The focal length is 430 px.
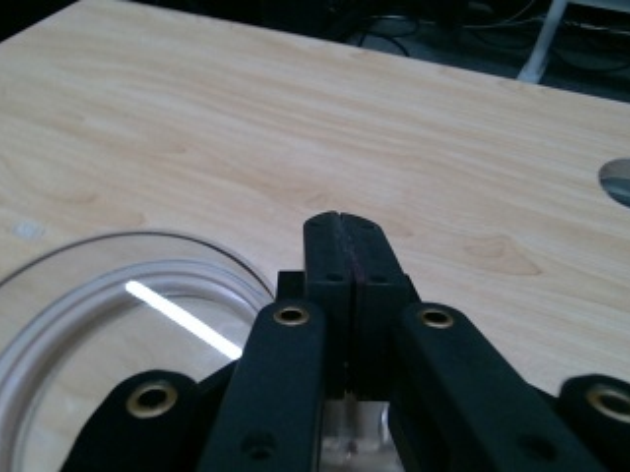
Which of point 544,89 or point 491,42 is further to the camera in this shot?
point 491,42

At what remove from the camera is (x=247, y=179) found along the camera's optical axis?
271 mm

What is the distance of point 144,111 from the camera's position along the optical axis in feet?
1.059

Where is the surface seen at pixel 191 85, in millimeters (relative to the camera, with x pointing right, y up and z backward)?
(-99, 122, -342)

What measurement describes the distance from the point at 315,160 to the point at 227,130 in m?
0.072

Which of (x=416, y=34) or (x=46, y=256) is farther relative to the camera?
(x=416, y=34)

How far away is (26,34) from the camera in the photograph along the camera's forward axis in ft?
1.362

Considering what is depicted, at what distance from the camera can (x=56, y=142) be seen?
304mm

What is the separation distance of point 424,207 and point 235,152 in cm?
12.9

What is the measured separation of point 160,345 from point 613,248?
23.5 cm

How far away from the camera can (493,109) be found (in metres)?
0.306

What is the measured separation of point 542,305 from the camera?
20.7 cm

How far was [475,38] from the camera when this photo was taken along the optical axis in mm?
1599

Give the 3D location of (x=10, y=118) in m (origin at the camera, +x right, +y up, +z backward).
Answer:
(-0.238, 0.092, -0.325)

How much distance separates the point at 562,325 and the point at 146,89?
1.083 ft

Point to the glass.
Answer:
(63, 333)

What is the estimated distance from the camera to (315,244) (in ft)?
0.309

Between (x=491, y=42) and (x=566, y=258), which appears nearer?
(x=566, y=258)
